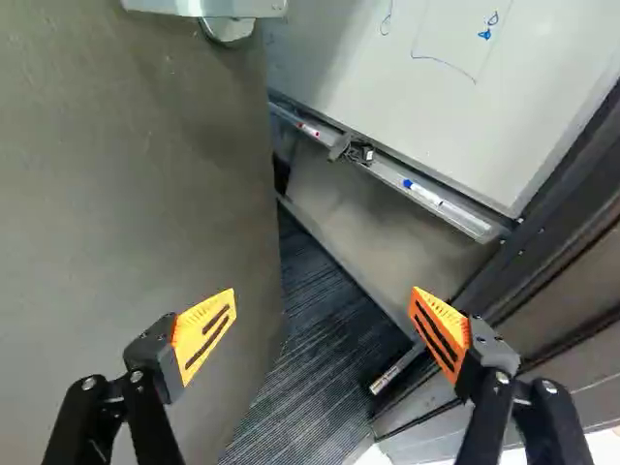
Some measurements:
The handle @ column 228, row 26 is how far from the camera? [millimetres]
Approx. 237 millimetres.

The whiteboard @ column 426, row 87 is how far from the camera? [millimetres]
Approx. 532 millimetres.

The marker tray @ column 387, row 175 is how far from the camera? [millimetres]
Approx. 670 millimetres.

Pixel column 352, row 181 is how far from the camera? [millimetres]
Approx. 1044 millimetres.

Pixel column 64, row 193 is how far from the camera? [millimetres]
Approx. 167 millimetres.

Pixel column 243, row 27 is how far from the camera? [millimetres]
Approx. 254 millimetres.

